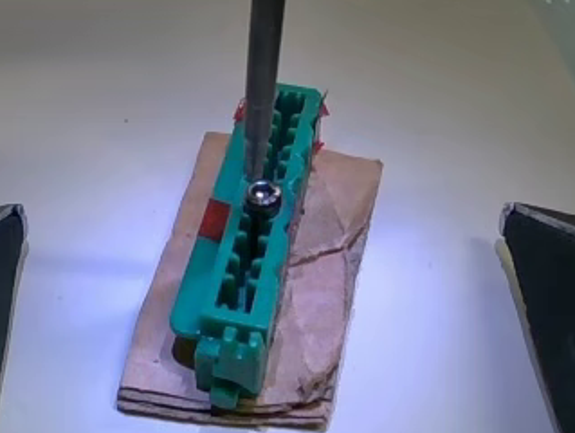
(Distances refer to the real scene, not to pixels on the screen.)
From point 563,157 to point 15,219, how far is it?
9.4 centimetres

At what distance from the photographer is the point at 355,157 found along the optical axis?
0.396 ft

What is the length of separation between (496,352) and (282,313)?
31 mm

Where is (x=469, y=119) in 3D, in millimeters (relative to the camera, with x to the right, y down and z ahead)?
(33, -18, 135)

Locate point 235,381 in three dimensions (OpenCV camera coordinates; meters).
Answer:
(-0.007, 0.021, 0.089)

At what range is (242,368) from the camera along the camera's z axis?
8.7cm

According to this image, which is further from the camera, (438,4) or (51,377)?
(438,4)

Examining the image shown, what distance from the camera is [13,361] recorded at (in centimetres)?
9.5

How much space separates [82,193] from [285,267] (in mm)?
37

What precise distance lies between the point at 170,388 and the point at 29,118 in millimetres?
59

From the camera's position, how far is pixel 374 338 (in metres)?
0.103

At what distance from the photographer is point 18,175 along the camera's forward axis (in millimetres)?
114

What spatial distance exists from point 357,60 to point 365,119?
1.7 centimetres

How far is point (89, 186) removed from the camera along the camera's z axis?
0.377 feet

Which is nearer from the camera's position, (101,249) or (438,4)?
(101,249)

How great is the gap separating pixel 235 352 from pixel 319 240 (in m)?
0.028

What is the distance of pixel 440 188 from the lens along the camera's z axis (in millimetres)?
123

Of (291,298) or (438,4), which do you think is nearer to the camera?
(291,298)

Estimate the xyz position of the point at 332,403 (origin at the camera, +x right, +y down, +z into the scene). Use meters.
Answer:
(0.006, 0.025, 0.096)

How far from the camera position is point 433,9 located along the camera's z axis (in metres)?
0.158

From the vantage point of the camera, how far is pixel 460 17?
0.514ft
